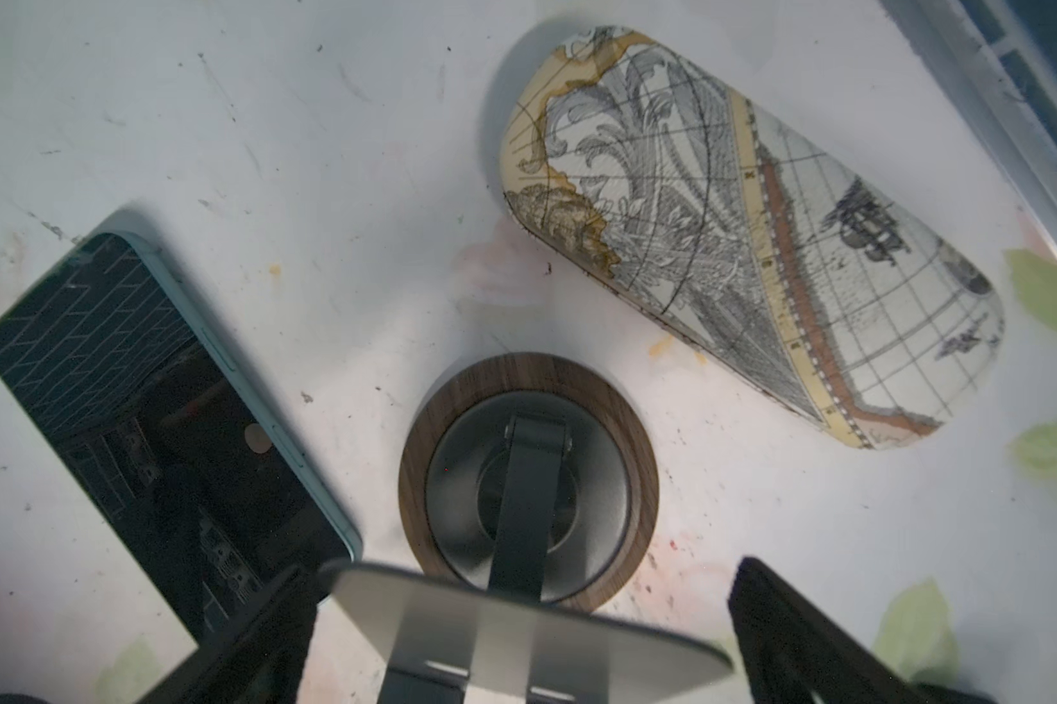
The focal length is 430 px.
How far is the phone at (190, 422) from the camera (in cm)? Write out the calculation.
Actual span ≈ 7.6 cm
Edge pixels: (89, 495), (249, 380)
Span in pixels = √((249 − 89)² + (495 − 380)²) = 197 px
Distance from the camera = focal length × actual span ÷ span in pixels = 430 × 7.6 ÷ 197 = 16.6 cm
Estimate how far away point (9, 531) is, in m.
0.174
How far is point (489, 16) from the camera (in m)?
0.155
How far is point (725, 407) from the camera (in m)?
0.159
